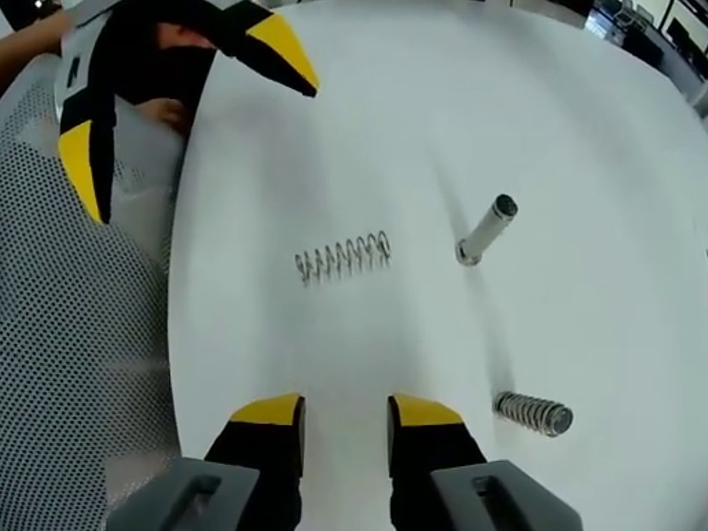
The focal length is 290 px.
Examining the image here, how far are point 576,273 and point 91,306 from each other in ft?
1.087

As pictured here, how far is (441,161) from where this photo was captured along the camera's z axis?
0.615 feet

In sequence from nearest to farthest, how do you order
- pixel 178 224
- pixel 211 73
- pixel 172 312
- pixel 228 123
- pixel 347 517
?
1. pixel 347 517
2. pixel 172 312
3. pixel 178 224
4. pixel 228 123
5. pixel 211 73

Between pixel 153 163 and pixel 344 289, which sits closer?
pixel 344 289

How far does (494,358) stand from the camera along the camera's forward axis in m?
0.144

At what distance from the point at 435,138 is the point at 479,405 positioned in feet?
0.587

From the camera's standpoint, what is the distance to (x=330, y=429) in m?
0.136

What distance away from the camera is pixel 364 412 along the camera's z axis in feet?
0.456

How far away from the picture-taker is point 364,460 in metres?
0.130

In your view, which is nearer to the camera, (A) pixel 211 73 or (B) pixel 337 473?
(B) pixel 337 473

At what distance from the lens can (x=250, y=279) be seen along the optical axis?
0.165m

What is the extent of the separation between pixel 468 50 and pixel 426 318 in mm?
297

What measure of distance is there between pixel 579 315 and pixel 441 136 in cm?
15.9

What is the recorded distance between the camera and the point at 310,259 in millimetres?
168

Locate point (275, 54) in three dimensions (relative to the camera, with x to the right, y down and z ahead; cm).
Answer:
(-3.4, -9.8, 10.5)

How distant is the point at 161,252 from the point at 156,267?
13mm

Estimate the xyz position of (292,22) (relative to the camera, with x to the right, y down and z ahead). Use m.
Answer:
(-0.074, -0.320, 0.278)

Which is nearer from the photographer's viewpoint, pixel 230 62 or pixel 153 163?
pixel 153 163

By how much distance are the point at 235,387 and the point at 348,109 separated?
212 millimetres

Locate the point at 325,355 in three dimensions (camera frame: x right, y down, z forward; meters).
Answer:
(-0.015, 0.048, 0.150)

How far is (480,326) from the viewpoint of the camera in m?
0.151

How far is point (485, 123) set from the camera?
201 mm

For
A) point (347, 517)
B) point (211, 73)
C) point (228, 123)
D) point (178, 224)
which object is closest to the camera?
point (347, 517)
